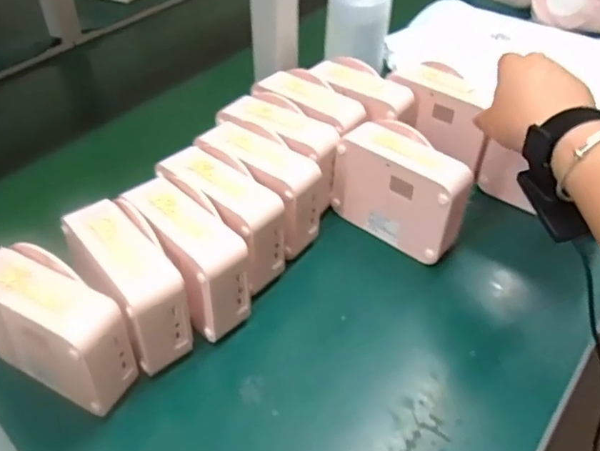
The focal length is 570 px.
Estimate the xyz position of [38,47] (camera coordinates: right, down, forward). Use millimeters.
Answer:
(-422, -287, 899)

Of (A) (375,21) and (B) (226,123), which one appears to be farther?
(A) (375,21)

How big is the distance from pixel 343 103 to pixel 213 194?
0.193 m

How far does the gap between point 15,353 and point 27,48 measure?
632 mm

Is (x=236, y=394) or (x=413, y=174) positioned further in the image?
(x=413, y=174)

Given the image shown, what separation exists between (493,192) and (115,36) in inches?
28.60

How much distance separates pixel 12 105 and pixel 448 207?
2.326 feet

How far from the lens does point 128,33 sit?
1.037 metres

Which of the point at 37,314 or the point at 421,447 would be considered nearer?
the point at 37,314

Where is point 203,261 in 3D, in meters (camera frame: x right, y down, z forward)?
(-0.073, 0.028, 0.425)

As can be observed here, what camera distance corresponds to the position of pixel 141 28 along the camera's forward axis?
1.059 metres

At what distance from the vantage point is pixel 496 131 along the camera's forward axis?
47.4 cm

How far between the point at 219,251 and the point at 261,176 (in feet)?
0.310

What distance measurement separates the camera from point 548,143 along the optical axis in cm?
41.3

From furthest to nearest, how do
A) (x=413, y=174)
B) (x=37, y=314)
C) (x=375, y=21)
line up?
(x=375, y=21)
(x=413, y=174)
(x=37, y=314)

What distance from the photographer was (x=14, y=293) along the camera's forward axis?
0.394 meters

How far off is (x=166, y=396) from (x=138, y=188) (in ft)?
0.567

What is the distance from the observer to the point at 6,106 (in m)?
0.862

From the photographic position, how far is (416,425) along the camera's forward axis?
1.431 feet

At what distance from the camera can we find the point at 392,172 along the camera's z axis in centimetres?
52.6

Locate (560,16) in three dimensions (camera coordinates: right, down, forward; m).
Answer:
(0.416, -0.333, 0.922)

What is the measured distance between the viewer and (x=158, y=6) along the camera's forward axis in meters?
1.063

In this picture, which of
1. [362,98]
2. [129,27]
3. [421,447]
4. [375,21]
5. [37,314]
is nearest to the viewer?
[37,314]
